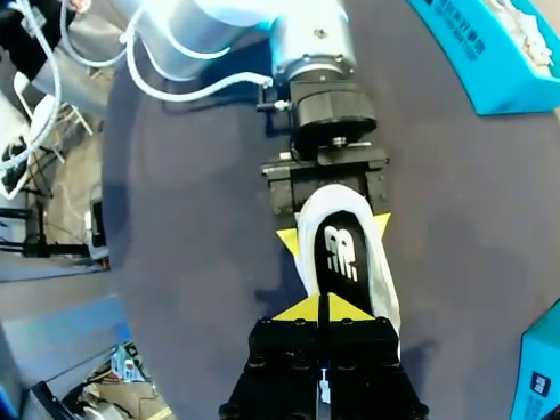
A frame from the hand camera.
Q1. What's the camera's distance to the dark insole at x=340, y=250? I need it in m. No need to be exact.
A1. 0.24 m or so.

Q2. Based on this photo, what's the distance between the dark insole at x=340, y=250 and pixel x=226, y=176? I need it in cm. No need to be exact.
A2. Around 17 cm.

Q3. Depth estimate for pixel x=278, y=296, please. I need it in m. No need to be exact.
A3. Estimated at 0.28 m.

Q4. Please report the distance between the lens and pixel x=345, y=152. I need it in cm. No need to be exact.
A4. Around 23 cm.

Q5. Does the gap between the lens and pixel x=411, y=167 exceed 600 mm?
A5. No

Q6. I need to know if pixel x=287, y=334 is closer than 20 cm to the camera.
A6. Yes

